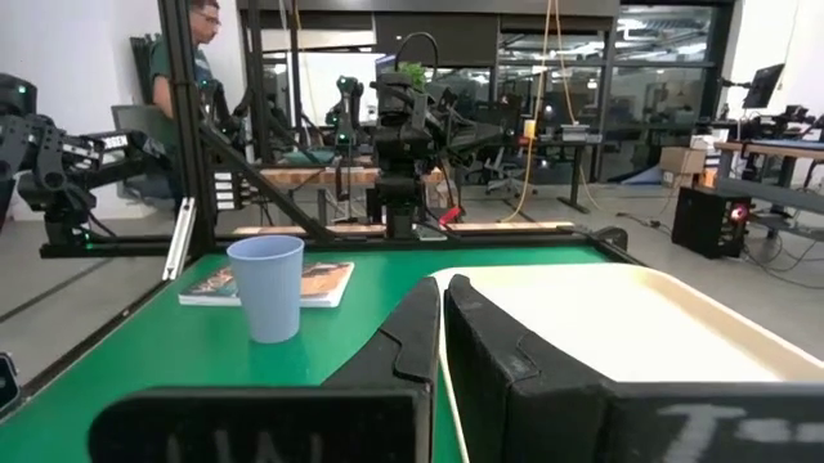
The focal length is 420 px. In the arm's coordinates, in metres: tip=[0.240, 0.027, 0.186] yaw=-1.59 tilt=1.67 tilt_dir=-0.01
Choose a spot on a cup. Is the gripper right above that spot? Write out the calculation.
Cup: at (278, 290)
Spot straight below the gripper: below the image
Gap right in the image ≈ -0.155 m
Gap up in the image ≈ 0.324 m
Image right, in the arm's axes = (cos(yaw), sin(yaw)) = (cos(-1.59), sin(-1.59)) = (-0.019, -1.000)
Image up, in the arm's axes = (-sin(yaw), cos(yaw)) = (1.000, -0.019)
Move = gap right · image right + gap up · image up = -0.155 · (-0.019, -1.000) + 0.324 · (1.000, -0.019) = (0.327, 0.149) m
Target = tip + move = (0.240, 0.027) + (0.327, 0.149) = (0.567, 0.176) m
Distance to move = √(0.327² + 0.149²) = 0.359 m
Lined up (within 0.02 m)? 0.359 ≥ 0.02, so no
